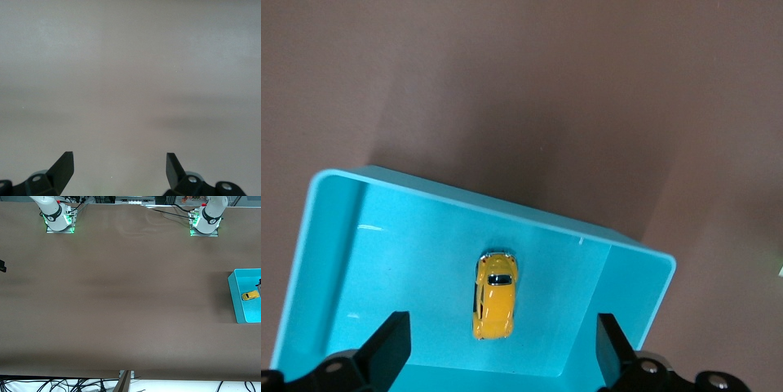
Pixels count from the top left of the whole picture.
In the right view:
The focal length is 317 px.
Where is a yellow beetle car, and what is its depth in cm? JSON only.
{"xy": [495, 295], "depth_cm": 33.8}
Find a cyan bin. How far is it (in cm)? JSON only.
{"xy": [334, 236], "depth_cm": 28.5}
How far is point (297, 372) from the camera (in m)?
0.288
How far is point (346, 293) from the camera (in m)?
0.336
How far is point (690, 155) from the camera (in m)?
0.398
